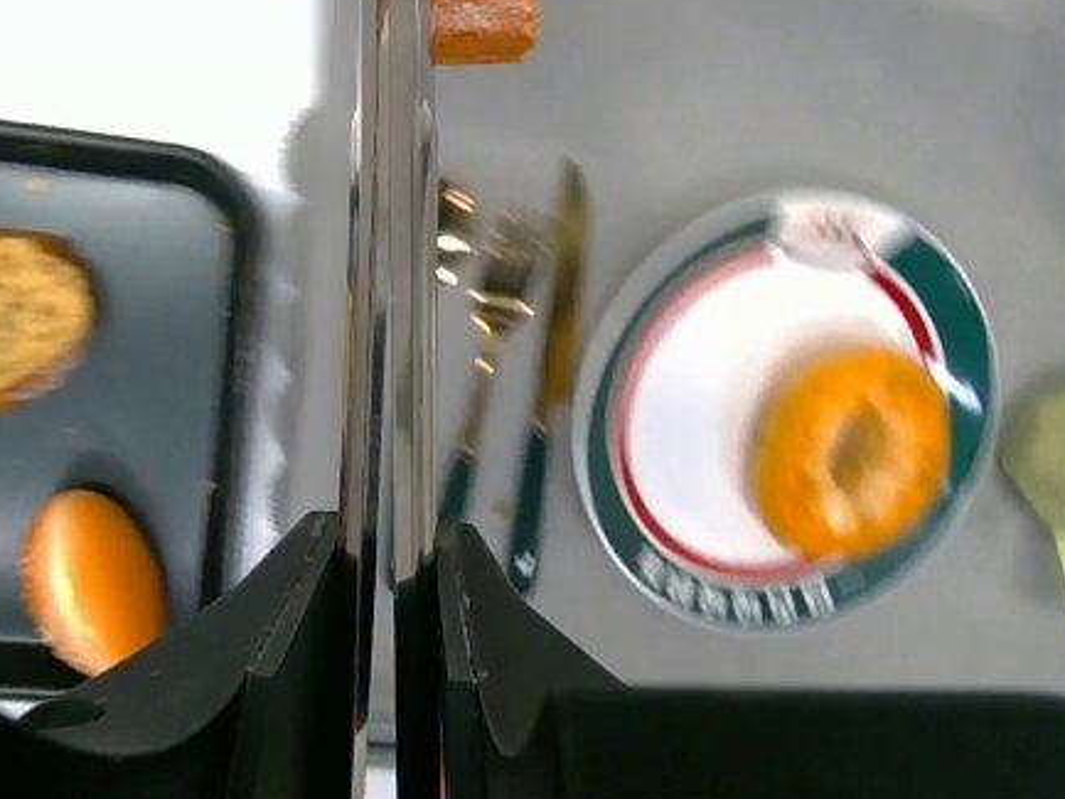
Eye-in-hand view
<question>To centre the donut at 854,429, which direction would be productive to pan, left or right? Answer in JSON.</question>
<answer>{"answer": "right"}</answer>
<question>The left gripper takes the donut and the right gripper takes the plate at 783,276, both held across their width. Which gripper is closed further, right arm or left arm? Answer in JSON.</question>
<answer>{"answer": "left arm"}</answer>
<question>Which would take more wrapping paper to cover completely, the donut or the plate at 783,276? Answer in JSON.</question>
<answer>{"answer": "the plate"}</answer>
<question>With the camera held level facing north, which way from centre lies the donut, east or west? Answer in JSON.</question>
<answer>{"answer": "east"}</answer>
